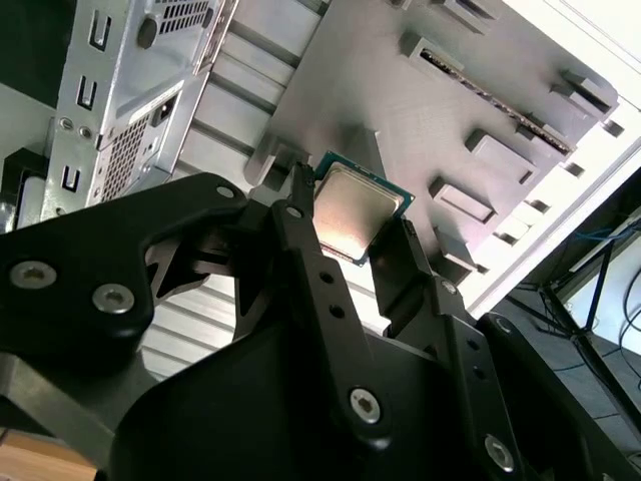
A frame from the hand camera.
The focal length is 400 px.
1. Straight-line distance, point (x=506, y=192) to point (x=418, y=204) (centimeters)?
7.4
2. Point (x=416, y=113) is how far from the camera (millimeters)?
300
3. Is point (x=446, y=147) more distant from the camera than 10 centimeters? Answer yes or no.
Yes
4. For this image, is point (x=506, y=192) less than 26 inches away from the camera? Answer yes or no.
Yes
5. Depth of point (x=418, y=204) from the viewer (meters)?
0.341
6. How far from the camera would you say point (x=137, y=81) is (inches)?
6.1
